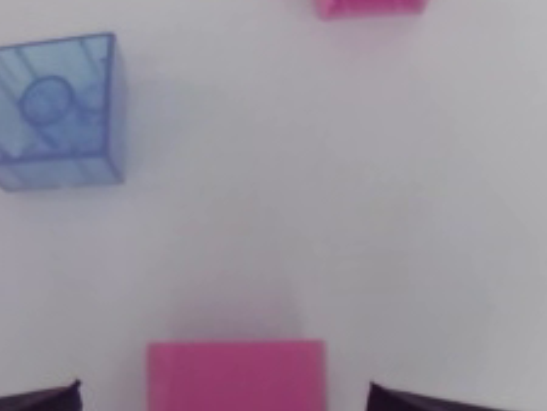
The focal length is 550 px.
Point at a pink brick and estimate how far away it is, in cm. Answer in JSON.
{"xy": [239, 397], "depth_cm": 9.4}
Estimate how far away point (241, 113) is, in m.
0.14
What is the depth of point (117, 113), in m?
0.13
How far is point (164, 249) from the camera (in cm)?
13.1
